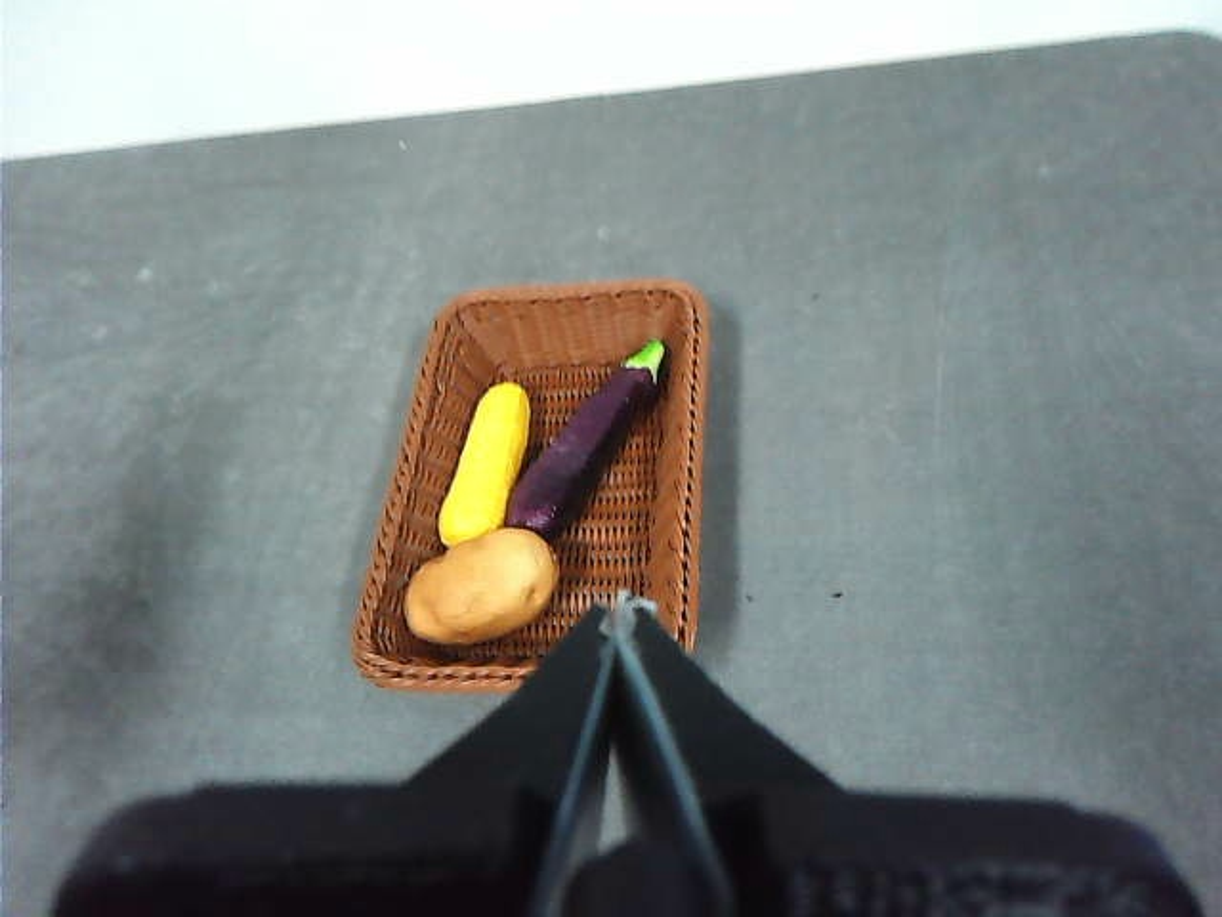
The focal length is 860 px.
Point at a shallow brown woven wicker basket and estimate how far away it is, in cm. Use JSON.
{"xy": [608, 543], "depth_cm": 54.8}
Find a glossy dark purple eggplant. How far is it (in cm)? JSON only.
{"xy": [589, 449], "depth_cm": 54.2}
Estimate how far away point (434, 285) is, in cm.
70.5
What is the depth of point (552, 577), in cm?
48.8
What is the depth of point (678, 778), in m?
0.082
